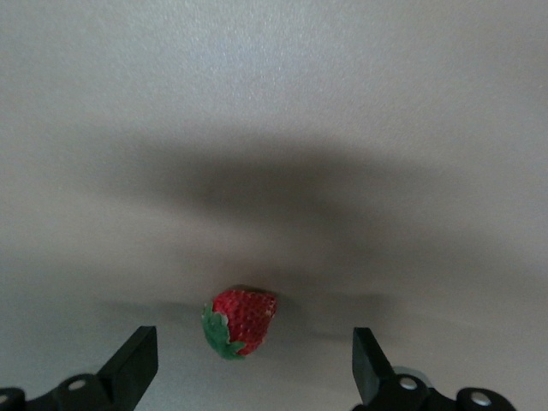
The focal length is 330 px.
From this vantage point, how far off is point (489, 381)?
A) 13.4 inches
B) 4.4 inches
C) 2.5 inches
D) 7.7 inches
D
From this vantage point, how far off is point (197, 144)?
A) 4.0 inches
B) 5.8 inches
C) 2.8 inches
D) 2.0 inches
B
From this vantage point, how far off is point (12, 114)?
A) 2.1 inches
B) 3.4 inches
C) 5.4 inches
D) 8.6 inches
C
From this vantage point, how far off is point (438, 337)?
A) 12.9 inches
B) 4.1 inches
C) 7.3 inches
C
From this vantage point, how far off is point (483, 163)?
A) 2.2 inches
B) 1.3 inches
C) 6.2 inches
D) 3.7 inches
C
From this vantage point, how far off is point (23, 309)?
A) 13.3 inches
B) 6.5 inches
B
